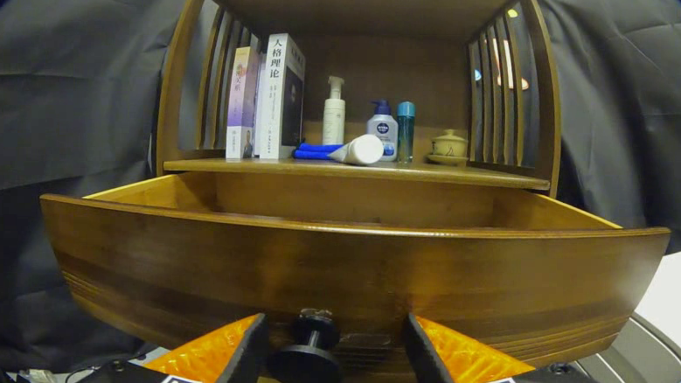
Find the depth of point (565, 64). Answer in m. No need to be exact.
0.88
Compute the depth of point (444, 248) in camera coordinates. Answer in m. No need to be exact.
0.13
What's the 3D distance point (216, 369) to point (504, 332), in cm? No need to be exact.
16
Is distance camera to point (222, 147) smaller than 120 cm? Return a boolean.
True
